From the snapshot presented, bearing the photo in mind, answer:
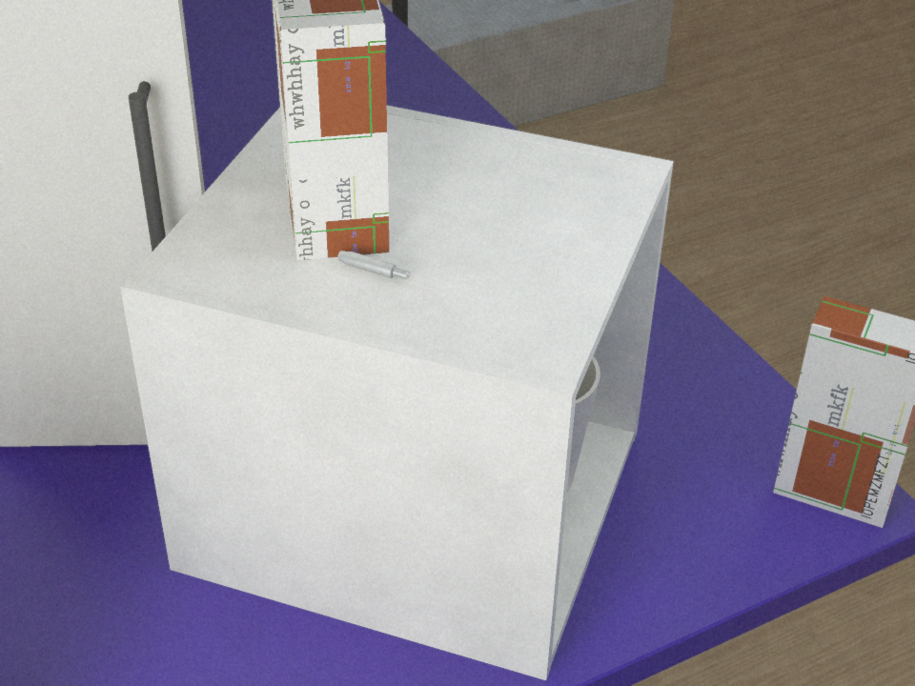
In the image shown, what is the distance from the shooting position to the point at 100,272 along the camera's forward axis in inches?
40.61

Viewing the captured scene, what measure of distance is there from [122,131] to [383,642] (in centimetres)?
40.2

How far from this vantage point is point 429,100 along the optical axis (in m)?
1.580

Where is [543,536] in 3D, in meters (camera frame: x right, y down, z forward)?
(0.055, 0.123, 0.885)

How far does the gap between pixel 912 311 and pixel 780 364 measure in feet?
1.119

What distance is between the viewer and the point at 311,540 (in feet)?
3.176

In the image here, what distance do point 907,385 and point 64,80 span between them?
62.2cm

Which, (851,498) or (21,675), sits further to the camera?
(851,498)

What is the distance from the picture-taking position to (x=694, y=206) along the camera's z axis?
3.083m

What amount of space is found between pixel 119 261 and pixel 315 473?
0.236 m

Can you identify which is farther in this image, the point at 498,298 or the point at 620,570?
the point at 620,570

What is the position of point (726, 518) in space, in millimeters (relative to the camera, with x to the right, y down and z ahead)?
(211, 138, 1095)

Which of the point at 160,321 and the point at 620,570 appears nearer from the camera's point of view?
the point at 160,321

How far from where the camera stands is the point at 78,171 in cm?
97.5

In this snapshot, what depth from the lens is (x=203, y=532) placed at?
3.294 feet

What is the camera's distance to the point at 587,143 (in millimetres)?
3276

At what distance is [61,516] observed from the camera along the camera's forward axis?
108.6cm
